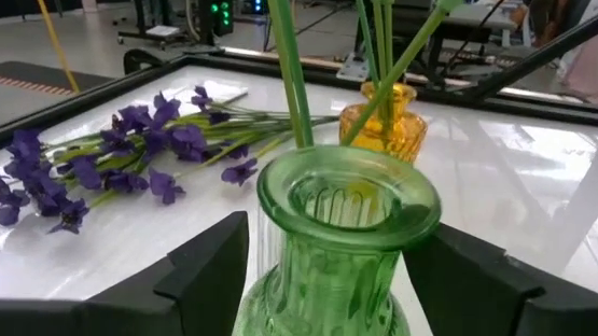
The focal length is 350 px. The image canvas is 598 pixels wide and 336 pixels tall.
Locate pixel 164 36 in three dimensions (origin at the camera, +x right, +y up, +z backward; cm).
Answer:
(-163.9, 160.4, -421.3)

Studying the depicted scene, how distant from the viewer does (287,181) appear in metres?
0.10

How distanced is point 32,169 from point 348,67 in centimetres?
52.4

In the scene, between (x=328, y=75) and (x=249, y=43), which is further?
(x=249, y=43)

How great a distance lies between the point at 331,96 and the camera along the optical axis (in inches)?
22.41

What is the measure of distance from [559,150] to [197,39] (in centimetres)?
447.0

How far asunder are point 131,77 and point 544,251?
0.57 meters

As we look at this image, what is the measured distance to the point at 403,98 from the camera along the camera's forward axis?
28.0 centimetres

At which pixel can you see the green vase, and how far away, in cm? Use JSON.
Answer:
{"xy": [338, 256], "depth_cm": 8.3}

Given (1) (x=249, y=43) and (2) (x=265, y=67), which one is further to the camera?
(1) (x=249, y=43)

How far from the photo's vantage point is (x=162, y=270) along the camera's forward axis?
0.07m

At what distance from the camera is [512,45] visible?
3.37m

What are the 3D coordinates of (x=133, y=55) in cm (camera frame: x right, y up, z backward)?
(-28.6, 19.4, -59.5)

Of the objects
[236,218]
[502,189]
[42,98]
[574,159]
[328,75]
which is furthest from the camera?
[42,98]

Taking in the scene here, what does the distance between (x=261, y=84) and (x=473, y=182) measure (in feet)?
1.21

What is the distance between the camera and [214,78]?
1.976ft

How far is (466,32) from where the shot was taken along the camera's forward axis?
1.06 meters

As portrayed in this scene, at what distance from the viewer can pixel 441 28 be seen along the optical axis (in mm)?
1061
